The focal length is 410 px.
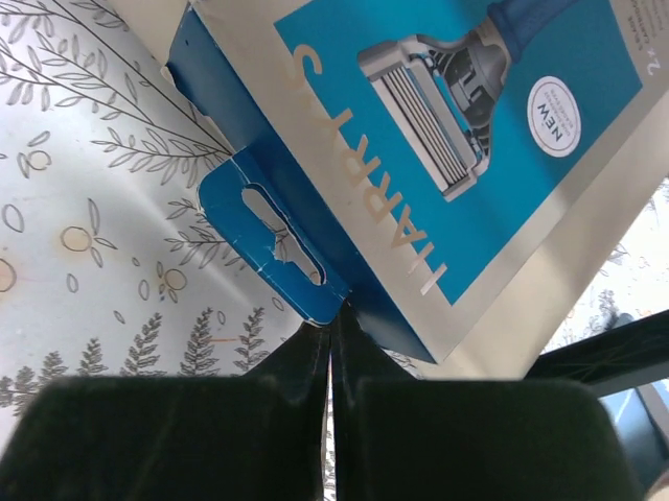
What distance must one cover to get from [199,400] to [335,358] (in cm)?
6.1

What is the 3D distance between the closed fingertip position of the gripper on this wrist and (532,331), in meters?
0.11

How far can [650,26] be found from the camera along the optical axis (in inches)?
6.95

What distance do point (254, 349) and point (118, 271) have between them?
5.8cm

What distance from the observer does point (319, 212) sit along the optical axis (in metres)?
0.11

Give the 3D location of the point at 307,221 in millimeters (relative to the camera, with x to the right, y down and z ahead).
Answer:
(-7, -9, 112)

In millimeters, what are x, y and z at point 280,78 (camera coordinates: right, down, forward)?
(-13, -41, 96)

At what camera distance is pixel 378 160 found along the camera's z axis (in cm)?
11.0

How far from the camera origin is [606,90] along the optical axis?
161 mm

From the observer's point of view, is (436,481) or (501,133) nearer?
(436,481)

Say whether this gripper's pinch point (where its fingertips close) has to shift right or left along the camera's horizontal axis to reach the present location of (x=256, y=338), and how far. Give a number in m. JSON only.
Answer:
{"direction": "left", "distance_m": 0.030}

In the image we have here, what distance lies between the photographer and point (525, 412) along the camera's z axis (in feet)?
0.10

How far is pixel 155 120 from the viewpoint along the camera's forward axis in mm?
142

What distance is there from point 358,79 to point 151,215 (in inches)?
3.37

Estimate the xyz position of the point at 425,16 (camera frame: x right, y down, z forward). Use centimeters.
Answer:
(2.6, -7.0, 11.8)

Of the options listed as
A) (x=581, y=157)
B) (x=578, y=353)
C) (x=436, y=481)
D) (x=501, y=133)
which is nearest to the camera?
(x=436, y=481)

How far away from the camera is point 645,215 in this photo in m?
0.28

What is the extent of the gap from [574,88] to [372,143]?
9.7cm

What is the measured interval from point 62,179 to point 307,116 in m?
0.09

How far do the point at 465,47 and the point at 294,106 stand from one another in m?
0.07

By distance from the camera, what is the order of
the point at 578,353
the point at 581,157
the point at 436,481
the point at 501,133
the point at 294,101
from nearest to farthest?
1. the point at 436,481
2. the point at 294,101
3. the point at 501,133
4. the point at 581,157
5. the point at 578,353

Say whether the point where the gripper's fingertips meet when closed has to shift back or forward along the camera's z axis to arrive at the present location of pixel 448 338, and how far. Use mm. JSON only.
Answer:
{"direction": "back", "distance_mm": 26}

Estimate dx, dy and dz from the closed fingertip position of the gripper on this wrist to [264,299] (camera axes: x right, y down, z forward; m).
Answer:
(-0.026, -0.002, 0.015)

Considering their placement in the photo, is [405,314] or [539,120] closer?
[405,314]

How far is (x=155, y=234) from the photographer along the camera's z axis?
0.14 m

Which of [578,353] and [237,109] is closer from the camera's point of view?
[237,109]

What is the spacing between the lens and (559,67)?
148mm
